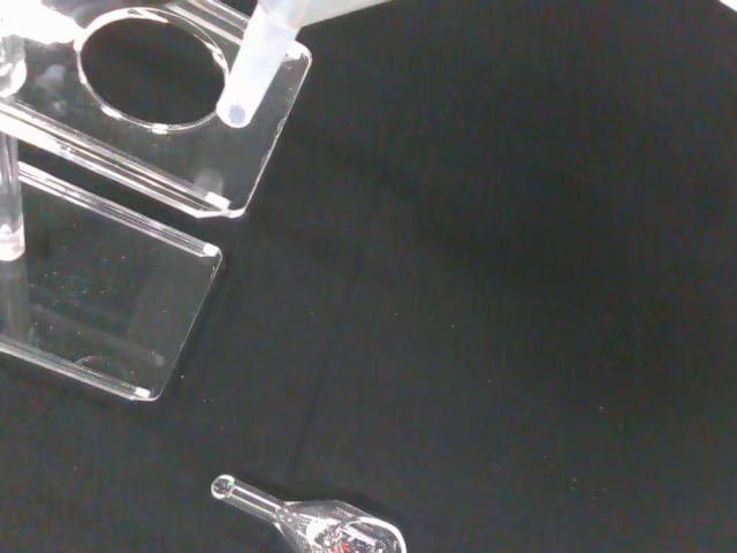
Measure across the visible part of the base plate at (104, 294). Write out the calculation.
Actual size ~ 9.7 cm
Edge pixels: (53, 369), (122, 209)
Apparent size = sqrt((122 - 53)**2 + (369 - 209)**2) = 174 px
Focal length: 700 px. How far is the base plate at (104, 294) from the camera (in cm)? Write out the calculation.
Distance from the camera = focal length * actual size / apparent size = 700 * 9.7 / 174 = 39.0 cm
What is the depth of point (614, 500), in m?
0.445
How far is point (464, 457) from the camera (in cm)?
41.7
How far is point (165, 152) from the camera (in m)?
0.212
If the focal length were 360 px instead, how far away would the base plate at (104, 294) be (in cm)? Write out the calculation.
Distance from the camera = focal length * actual size / apparent size = 360 * 9.7 / 174 = 20.1 cm
